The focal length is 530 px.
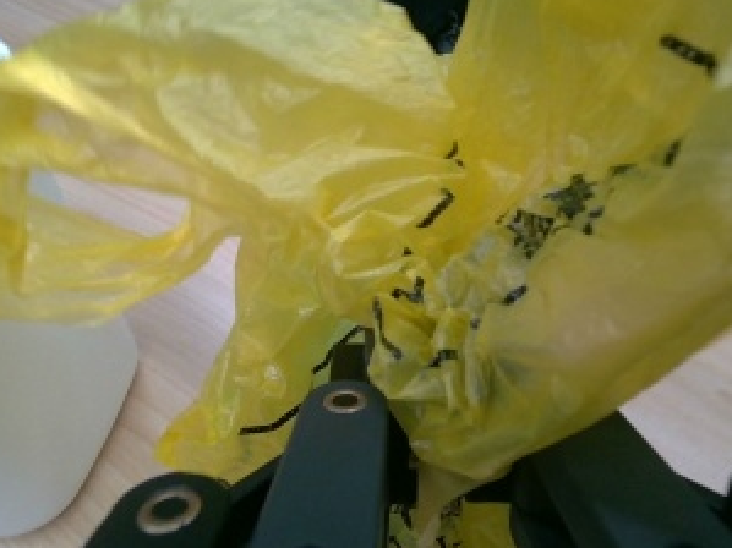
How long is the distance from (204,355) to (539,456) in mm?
235

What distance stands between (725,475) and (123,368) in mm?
279

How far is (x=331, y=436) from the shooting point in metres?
0.067

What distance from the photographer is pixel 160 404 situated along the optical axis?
0.257m

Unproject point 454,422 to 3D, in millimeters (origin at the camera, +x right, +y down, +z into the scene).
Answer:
(12, 20, 72)

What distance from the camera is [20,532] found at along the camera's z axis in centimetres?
21.2

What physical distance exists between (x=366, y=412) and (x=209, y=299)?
0.244 meters

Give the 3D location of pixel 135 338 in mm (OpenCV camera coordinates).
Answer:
(-122, 34, 283)

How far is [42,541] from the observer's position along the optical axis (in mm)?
217

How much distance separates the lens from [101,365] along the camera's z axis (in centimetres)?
22.6

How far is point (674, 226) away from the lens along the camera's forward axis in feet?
0.175

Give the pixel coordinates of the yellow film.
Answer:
(498,255)

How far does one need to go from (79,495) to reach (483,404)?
226 mm

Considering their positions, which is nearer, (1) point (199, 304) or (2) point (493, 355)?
(2) point (493, 355)

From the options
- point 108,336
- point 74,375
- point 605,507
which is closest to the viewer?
point 605,507

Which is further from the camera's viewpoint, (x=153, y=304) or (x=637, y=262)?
(x=153, y=304)

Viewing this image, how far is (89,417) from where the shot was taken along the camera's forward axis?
0.222 meters

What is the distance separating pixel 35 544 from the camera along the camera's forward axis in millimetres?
216
